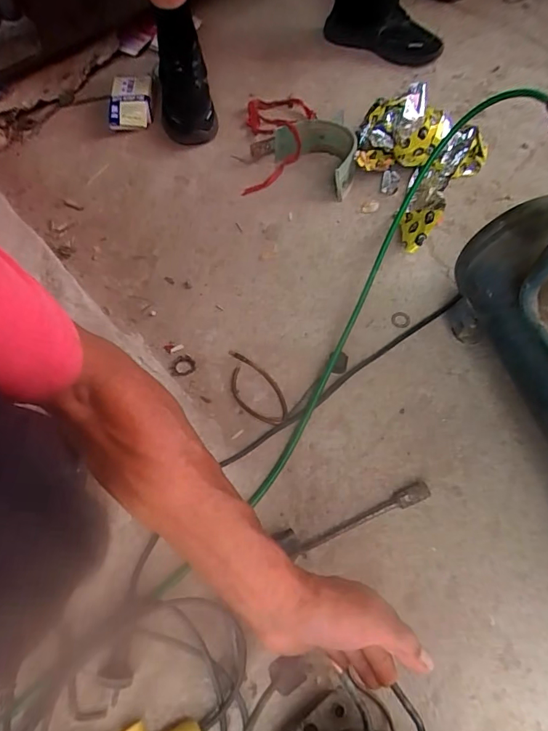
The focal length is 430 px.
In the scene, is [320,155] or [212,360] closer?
[212,360]

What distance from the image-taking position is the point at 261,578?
0.330 m

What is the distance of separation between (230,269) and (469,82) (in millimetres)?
711

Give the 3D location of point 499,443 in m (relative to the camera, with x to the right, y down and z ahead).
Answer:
(0.300, 0.104, 0.574)

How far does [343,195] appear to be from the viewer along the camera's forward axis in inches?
30.99

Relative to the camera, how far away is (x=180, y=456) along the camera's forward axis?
346mm

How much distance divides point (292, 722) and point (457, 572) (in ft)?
0.794

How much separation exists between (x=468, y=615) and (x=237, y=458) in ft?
1.054

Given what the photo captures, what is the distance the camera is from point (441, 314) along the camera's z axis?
2.204 feet

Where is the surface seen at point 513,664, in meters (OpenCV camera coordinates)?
(0.259, 0.322, 0.465)

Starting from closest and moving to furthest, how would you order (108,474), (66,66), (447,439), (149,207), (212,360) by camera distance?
(108,474), (447,439), (212,360), (149,207), (66,66)

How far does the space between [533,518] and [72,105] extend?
1233 mm

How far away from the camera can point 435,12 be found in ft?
3.498

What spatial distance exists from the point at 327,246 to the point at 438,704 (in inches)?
25.34

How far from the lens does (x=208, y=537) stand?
1.111ft

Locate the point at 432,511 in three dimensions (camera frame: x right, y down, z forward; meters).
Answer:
(0.199, 0.184, 0.541)

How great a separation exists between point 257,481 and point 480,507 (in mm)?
284

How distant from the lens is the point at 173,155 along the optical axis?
0.904 metres

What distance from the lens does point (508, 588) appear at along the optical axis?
499 mm

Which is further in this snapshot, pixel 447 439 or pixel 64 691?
pixel 447 439

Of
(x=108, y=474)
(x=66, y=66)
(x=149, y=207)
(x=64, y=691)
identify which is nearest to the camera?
(x=108, y=474)

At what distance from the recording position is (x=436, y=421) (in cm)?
59.6

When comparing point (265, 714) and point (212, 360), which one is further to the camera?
point (212, 360)
